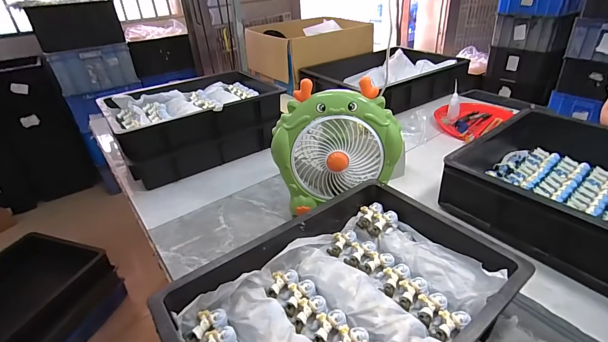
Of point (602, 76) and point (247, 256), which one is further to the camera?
point (602, 76)

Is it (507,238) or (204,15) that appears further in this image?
(204,15)

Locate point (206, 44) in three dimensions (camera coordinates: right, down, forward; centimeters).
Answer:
(-66.1, -86.1, 220.4)

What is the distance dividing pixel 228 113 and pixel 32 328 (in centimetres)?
118.9

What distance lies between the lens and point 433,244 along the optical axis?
1.837 ft

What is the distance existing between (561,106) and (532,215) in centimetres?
169.3

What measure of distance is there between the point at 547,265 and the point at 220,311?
55.9 centimetres

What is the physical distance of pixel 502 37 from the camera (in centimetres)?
204.5

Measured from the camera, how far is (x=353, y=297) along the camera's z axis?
1.637 ft

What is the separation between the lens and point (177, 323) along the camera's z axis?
18.54 inches

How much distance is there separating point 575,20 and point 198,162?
2.05m

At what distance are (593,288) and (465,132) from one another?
0.54 m

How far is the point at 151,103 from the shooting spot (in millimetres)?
1007

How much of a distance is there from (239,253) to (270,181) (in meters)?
0.35

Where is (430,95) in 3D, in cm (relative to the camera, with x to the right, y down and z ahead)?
(47.1, -28.2, 119.3)

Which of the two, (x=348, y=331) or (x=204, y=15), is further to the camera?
(x=204, y=15)

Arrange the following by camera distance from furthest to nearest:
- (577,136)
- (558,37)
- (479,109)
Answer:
(558,37), (479,109), (577,136)

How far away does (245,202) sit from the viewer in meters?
0.77

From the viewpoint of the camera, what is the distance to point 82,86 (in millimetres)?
2137

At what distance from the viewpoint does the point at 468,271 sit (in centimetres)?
51.1

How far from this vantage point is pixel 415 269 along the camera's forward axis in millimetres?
537

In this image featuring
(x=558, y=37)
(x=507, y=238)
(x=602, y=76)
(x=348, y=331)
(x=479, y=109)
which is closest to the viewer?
(x=348, y=331)

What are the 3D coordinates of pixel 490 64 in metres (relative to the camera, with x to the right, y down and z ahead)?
(1.285, -0.733, 2.179)
